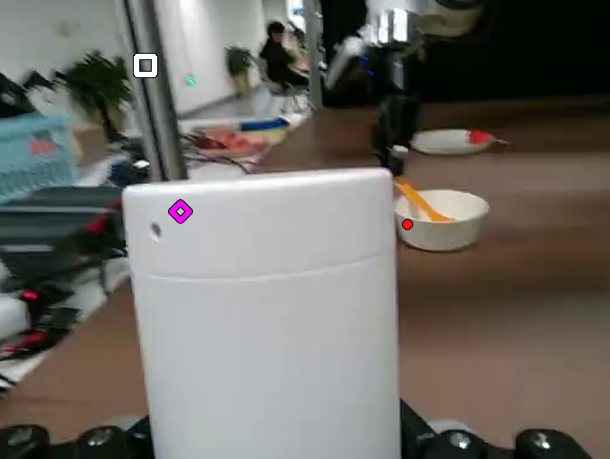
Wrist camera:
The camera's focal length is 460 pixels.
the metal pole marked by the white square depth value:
580 millimeters.
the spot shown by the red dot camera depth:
574 millimeters.
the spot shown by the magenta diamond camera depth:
81 millimeters.
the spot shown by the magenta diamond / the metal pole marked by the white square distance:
568 millimeters.
